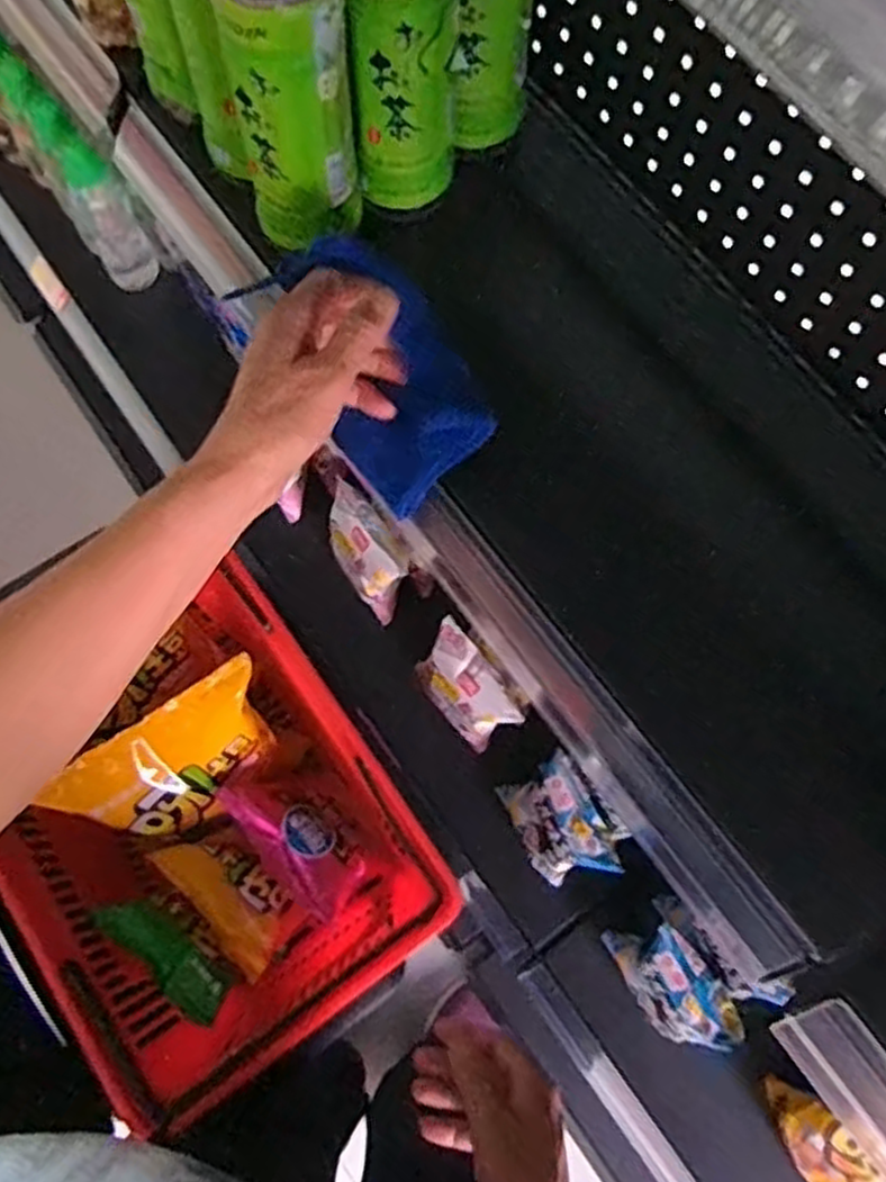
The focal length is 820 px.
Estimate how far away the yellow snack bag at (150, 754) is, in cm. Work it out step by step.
Edge pixels: (32, 805), (252, 664)
Real span ≈ 26.0 cm
Span in pixels = √((252 − 32)² + (805 − 664)²) = 261 px
Depth = focal length × real span ÷ span in pixels = 820 × 26.0 ÷ 261 = 81.7 cm
